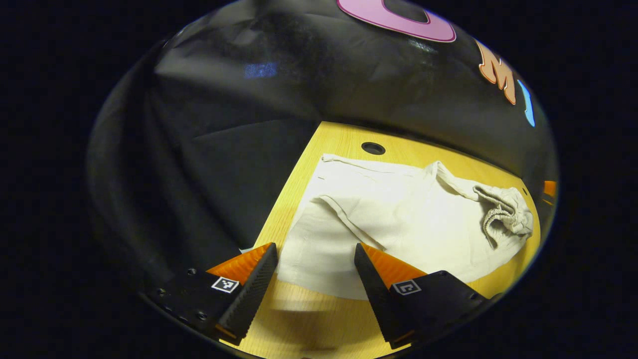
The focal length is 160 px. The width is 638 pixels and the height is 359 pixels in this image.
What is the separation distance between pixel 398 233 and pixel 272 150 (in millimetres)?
360

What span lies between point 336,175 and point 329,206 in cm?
7.4

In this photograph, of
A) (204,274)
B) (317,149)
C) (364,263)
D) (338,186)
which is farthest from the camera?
(317,149)

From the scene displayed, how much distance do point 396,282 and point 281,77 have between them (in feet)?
1.405

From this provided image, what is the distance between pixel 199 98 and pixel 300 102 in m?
0.252

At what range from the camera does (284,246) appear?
0.512ft

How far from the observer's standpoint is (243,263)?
0.325 ft

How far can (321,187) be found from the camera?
9.07 inches

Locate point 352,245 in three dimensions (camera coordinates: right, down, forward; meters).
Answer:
(0.037, 0.077, 0.157)

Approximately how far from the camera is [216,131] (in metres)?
0.300

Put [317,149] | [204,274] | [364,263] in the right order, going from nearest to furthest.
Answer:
[204,274]
[364,263]
[317,149]

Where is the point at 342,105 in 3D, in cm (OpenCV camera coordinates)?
(5.9, -21.8, 35.5)

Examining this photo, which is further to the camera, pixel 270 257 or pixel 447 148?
pixel 447 148

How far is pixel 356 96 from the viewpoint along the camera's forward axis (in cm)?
32.1

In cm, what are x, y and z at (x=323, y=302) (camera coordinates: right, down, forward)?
(0.5, 12.9, 11.0)

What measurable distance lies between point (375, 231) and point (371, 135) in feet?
0.992

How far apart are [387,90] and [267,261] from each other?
1.338ft

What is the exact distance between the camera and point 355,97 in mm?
323

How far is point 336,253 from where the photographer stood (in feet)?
0.495

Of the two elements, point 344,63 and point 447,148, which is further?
point 447,148

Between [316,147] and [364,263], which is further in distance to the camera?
[316,147]

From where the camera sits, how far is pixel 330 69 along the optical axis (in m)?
0.267

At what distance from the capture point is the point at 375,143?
1.097 ft
